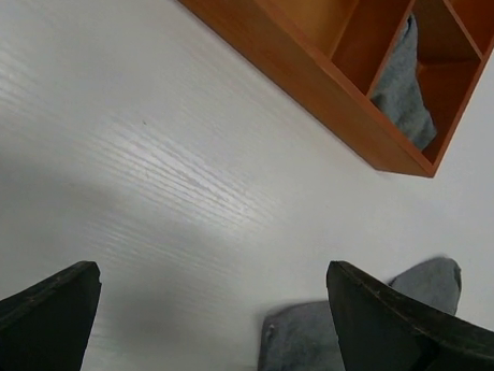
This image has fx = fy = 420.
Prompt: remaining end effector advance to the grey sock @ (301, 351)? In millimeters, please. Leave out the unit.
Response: 43

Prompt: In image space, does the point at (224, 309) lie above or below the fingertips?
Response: below

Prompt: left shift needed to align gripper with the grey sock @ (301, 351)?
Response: nope

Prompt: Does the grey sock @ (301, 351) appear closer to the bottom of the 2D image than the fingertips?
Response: yep

